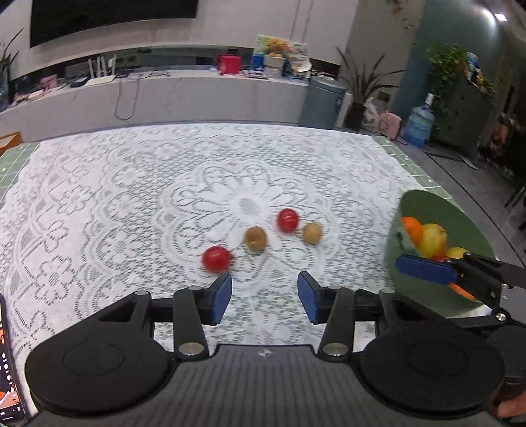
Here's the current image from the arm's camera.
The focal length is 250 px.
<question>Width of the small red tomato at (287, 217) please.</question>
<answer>around 0.028 m</answer>
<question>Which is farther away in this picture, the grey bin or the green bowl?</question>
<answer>the grey bin</answer>
